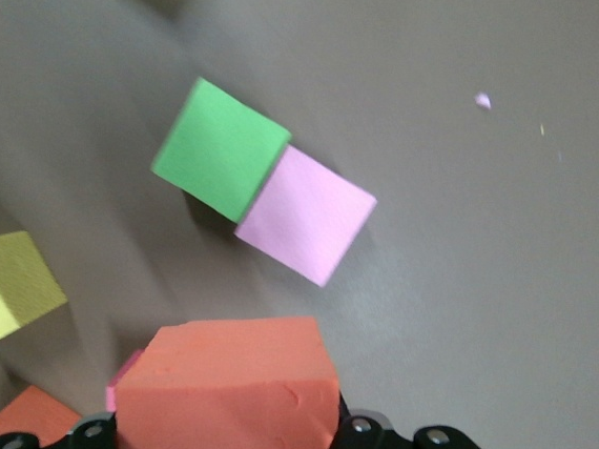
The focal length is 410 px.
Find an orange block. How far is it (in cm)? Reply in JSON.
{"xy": [226, 402], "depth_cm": 10.5}
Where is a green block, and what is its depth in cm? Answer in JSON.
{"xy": [222, 149], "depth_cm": 23.1}
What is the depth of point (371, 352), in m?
0.302
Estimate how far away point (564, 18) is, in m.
0.271
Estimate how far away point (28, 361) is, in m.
0.311
